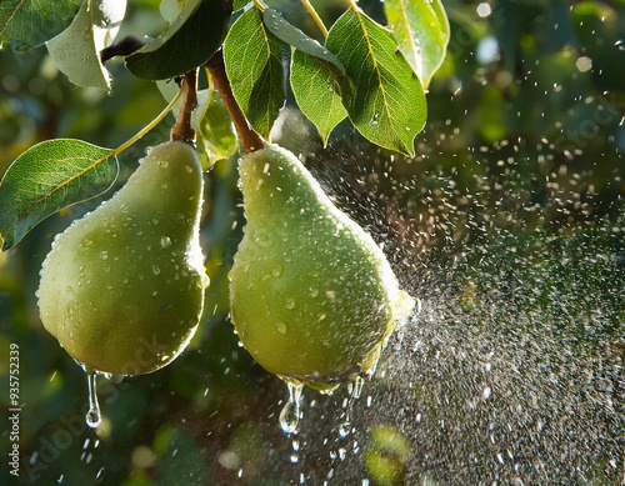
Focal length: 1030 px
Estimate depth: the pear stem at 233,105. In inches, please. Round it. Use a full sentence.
The depth of the pear stem at 233,105 is 16in.

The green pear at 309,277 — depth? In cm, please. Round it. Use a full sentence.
The camera is separated from the green pear at 309,277 by 39cm.

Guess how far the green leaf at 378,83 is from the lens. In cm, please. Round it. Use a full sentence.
From the viewpoint of this photo, the green leaf at 378,83 is 40cm away.

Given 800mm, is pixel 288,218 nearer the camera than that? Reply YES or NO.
YES

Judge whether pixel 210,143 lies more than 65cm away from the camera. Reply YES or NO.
NO

